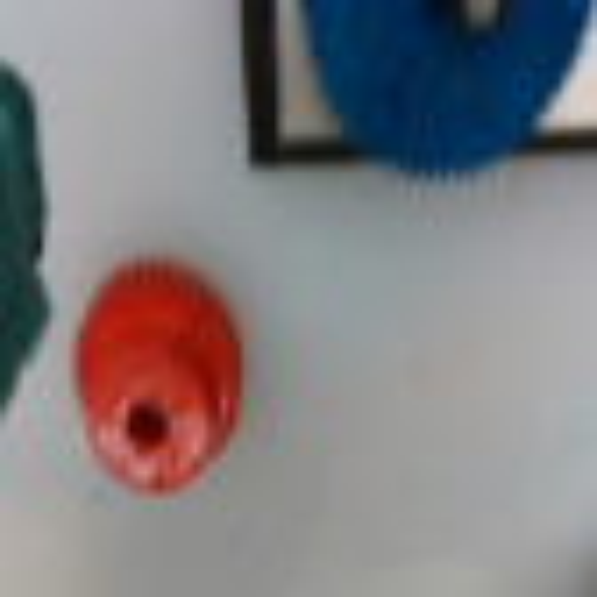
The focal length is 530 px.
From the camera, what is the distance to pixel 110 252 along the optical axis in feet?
1.09

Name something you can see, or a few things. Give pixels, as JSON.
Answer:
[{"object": "blue gear", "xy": [444, 74]}, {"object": "red gear", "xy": [159, 366]}]
